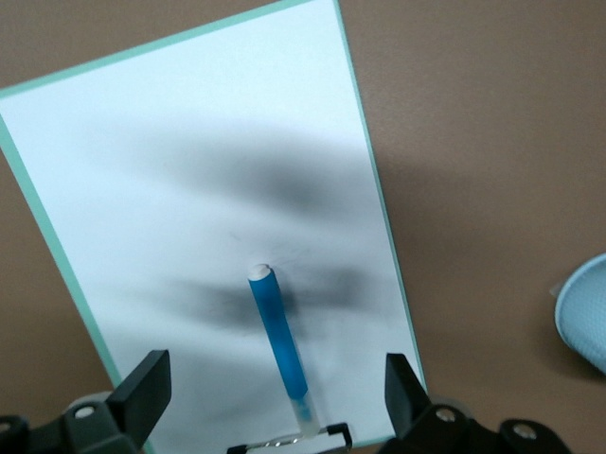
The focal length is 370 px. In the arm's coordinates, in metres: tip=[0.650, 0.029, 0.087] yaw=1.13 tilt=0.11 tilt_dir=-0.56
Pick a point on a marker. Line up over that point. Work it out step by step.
Marker: pixel (278, 342)
Where the gripper would land: (289, 288)
Offset right in the image ~ -0.007 m
Offset up in the image ~ -0.034 m
Image right, in the arm's axes = (cos(yaw), sin(yaw)) = (cos(1.13), sin(1.13)) = (0.427, 0.904)
Image up, in the arm's axes = (-sin(yaw), cos(yaw)) = (-0.904, 0.427)
Move = offset right * image right + offset up * image up = -0.007 * (0.427, 0.904) + (-0.034) * (-0.904, 0.427) = (0.028, -0.021) m
Goal = tip + move = (0.650, 0.029) + (0.028, -0.021) = (0.678, 0.008) m
Distance to move = sqrt(0.028**2 + (-0.021)**2) = 0.035 m
Lined up to begin with (within 0.02 m)? 0.035 >= 0.02, so no
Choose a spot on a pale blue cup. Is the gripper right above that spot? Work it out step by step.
Pale blue cup: pixel (587, 311)
Where the gripper would land: (289, 288)
Offset right in the image ~ 0.184 m
Offset up in the image ~ -0.006 m
Image right, in the arm's axes = (cos(yaw), sin(yaw)) = (cos(1.13), sin(1.13)) = (0.427, 0.904)
Image up, in the arm's axes = (-sin(yaw), cos(yaw)) = (-0.904, 0.427)
Move = offset right * image right + offset up * image up = 0.184 * (0.427, 0.904) + (-0.006) * (-0.904, 0.427) = (0.084, 0.164) m
Goal = tip + move = (0.650, 0.029) + (0.084, 0.164) = (0.734, 0.193) m
Distance to move = sqrt(0.084**2 + 0.164**2) = 0.184 m
Lined up (within 0.02 m)? 0.184 >= 0.02, so no
